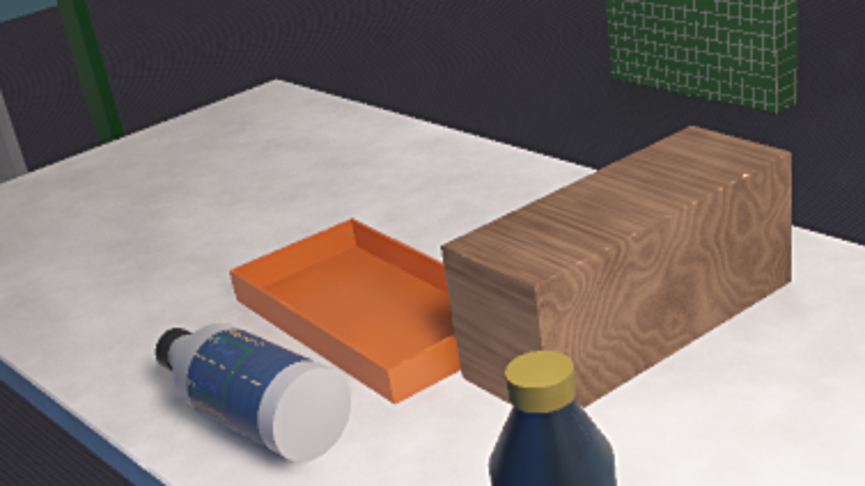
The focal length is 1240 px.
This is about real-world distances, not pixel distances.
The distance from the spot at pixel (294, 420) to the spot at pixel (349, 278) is 0.247 m.
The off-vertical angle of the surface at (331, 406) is 0 degrees.
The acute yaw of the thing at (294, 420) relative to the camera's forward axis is 41 degrees.
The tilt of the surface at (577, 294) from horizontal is 90 degrees.
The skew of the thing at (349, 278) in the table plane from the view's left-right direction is 54 degrees.
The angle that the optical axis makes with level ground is 26 degrees.
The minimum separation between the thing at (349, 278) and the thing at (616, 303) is 0.008 m.
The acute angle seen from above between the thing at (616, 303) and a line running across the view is 38 degrees.
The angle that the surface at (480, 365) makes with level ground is 90 degrees.
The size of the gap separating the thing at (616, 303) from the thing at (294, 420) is 0.083 m.
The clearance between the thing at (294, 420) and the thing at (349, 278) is 0.034 m.
